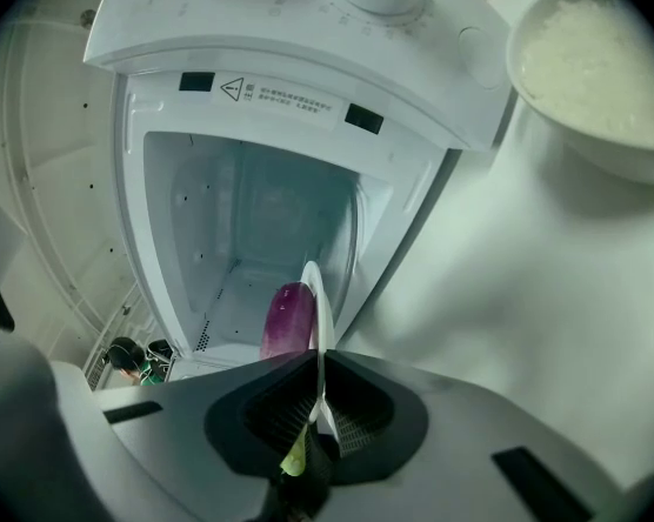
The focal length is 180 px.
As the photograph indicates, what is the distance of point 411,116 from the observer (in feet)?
0.272

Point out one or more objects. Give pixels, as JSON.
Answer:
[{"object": "bowl", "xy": [608, 73]}]

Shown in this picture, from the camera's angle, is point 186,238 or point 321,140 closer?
point 321,140

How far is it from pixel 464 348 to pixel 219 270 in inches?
15.46

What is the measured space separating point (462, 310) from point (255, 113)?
0.176 meters

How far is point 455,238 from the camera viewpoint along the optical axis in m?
0.114

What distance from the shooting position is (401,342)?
0.483 feet

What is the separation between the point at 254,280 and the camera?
404 mm

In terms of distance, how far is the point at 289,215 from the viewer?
1.225 ft

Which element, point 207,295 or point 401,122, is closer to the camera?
point 401,122

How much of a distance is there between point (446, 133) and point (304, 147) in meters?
0.088

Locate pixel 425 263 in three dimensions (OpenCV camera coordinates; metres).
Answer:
(0.083, 0.002, 0.141)

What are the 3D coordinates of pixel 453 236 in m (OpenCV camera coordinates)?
(0.094, -0.018, 0.116)

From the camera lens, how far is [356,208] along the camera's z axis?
16.3 centimetres

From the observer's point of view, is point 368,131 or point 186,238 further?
point 186,238

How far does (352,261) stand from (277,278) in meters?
0.317

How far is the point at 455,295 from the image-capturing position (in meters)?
0.107

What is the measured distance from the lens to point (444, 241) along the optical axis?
0.124 metres
